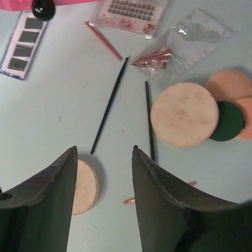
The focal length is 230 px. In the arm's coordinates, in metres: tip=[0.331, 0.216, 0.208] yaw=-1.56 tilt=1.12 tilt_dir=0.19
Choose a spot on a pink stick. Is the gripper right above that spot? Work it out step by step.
Pink stick: at (103, 40)
Where the gripper would land: (150, 162)
Error right in the picture ≈ -0.070 m
Error up in the picture ≈ 0.205 m
Picture right, in the arm's axes = (cos(yaw), sin(yaw)) = (cos(-1.56), sin(-1.56)) = (0.011, -1.000)
Picture up, in the arm's axes = (-sin(yaw), cos(yaw)) = (1.000, 0.011)
Move = error right * picture right + error up * picture up = -0.070 * (0.011, -1.000) + 0.205 * (1.000, 0.011) = (0.204, 0.072) m
Target = tip + move = (0.331, 0.216) + (0.204, 0.072) = (0.535, 0.288) m
Distance to move = sqrt(0.204^2 + 0.072^2) = 0.216 m
Lined up (within 0.02 m)? 0.216 >= 0.02, so no
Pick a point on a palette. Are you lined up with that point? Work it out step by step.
Palette: at (23, 45)
Where the gripper would land: (150, 162)
Error right in the picture ≈ -0.239 m
Error up in the picture ≈ 0.234 m
Picture right, in the arm's axes = (cos(yaw), sin(yaw)) = (cos(-1.56), sin(-1.56)) = (0.011, -1.000)
Picture up, in the arm's axes = (-sin(yaw), cos(yaw)) = (1.000, 0.011)
Move = error right * picture right + error up * picture up = -0.239 * (0.011, -1.000) + 0.234 * (1.000, 0.011) = (0.231, 0.242) m
Target = tip + move = (0.331, 0.216) + (0.231, 0.242) = (0.562, 0.458) m
Distance to move = sqrt(0.231^2 + 0.242^2) = 0.335 m
Lined up (within 0.02 m)? 0.335 >= 0.02, so no
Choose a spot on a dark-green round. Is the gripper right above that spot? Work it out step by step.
Dark-green round: at (229, 121)
Where the gripper would land: (150, 162)
Error right in the picture ≈ 0.104 m
Error up in the picture ≈ 0.049 m
Picture right, in the arm's axes = (cos(yaw), sin(yaw)) = (cos(-1.56), sin(-1.56)) = (0.011, -1.000)
Picture up, in the arm's axes = (-sin(yaw), cos(yaw)) = (1.000, 0.011)
Move = error right * picture right + error up * picture up = 0.104 * (0.011, -1.000) + 0.049 * (1.000, 0.011) = (0.050, -0.103) m
Target = tip + move = (0.331, 0.216) + (0.050, -0.103) = (0.381, 0.113) m
Distance to move = sqrt(0.050^2 + (-0.103)^2) = 0.114 m
Lined up (within 0.02 m)? 0.114 >= 0.02, so no
